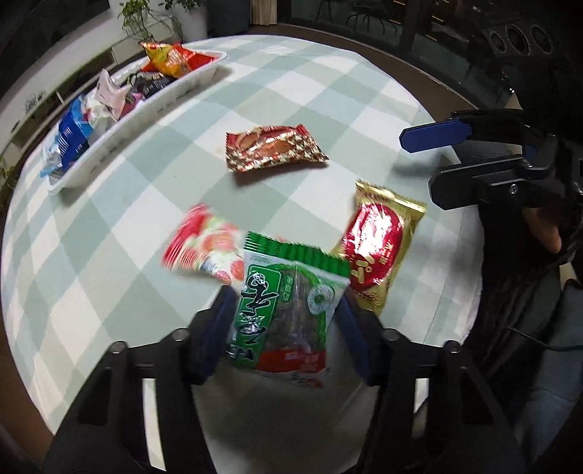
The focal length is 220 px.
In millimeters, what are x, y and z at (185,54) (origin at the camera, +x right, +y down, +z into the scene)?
(-136, -247, 211)

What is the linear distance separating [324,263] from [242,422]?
104 millimetres

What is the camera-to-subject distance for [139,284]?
12.9cm

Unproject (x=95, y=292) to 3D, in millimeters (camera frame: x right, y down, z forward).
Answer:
(-146, 44, 123)

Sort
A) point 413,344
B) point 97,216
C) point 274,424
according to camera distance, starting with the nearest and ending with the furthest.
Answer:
point 413,344, point 274,424, point 97,216

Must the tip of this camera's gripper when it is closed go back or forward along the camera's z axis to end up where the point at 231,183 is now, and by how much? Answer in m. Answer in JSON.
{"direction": "forward", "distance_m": 0.032}

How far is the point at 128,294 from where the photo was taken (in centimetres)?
12.5

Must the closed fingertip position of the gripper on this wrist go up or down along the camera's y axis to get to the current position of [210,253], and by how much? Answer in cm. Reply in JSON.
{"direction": "up", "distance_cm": 2.4}

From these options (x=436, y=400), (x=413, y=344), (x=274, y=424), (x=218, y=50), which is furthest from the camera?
(x=218, y=50)

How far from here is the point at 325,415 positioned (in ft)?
0.322

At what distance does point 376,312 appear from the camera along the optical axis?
0.112 m

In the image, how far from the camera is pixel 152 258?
5.38 inches

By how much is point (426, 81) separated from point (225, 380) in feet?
7.553

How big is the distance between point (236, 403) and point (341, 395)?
0.061 m

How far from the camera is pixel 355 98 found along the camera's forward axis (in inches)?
8.65

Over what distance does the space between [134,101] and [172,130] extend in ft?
0.286

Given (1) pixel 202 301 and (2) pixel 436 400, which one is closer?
(2) pixel 436 400

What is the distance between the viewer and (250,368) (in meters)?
0.104

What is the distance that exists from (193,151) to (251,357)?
168 millimetres

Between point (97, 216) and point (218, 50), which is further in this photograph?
point (218, 50)

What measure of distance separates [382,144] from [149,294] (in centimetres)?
22.8

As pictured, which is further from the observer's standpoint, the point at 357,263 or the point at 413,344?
the point at 357,263

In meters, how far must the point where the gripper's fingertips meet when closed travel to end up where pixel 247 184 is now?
0.083

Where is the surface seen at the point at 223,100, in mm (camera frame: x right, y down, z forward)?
(-68, -150, 212)

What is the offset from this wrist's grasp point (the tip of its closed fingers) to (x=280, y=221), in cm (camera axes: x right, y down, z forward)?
(-0.3, -4.4, 1.9)

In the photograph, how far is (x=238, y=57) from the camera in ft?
0.896

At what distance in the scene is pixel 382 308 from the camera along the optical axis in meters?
0.113
